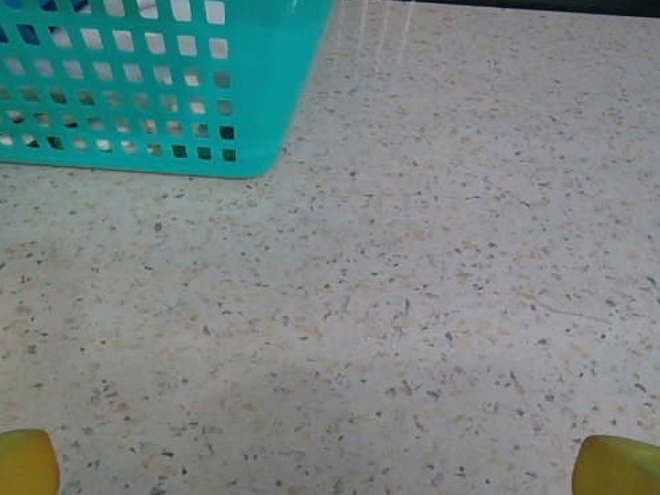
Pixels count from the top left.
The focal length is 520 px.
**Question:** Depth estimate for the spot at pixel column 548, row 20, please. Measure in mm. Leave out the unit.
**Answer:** 401

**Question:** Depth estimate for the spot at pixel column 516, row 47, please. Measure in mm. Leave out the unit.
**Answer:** 365

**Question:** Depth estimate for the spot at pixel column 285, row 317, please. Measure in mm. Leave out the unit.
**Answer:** 194

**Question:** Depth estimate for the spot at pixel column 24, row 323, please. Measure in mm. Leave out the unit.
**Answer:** 180

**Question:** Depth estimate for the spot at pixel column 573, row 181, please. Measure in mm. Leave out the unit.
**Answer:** 269

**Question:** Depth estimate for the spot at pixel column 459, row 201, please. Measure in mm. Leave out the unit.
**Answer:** 249

